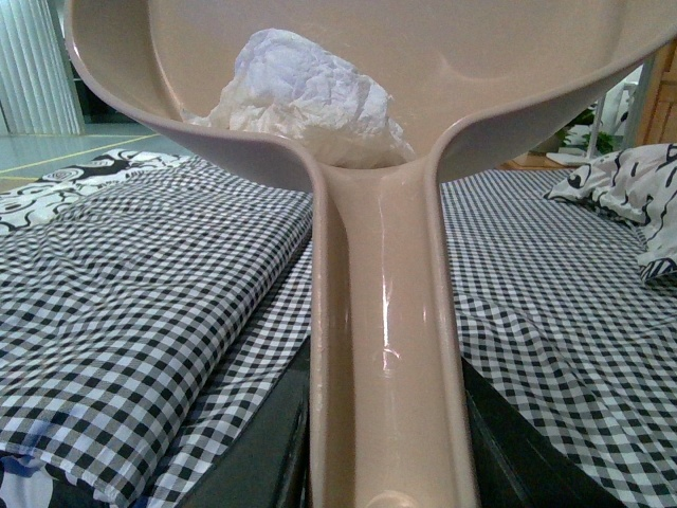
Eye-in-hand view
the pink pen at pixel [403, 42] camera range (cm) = No pink pen visible.
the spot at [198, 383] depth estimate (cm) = 43.2
